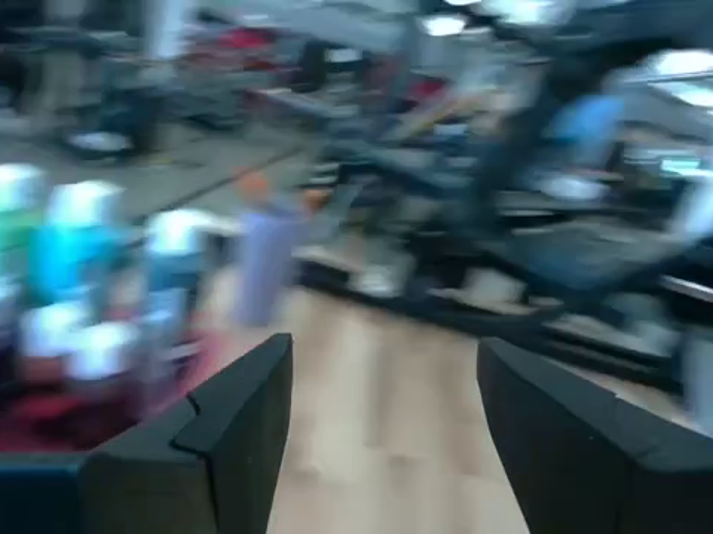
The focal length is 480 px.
Q: Let me know the depth of pixel (274, 57). Don't use digits.
A: five hundred seven centimetres
Q: For this image, determine the depth of pixel (514, 276). Don't use digits.
A: ninety-two centimetres
Q: What's the spatial distance between pixel (274, 57) and pixel (28, 111)? Don't use digits.
A: two hundred forty-three centimetres
Q: distance camera pixel (186, 109)
Don't use digits.
A: five hundred ten centimetres
Q: Along the viewing direction, how far away is pixel (593, 466)? Don't use digits.
A: seven centimetres
Q: Ranking pixel (311, 319) and pixel (562, 430) by distance from the camera, which comes out farther?
A: pixel (311, 319)
Q: Work out how far pixel (593, 466) is from pixel (186, 109). Don't use digits.
A: five hundred sixty-four centimetres
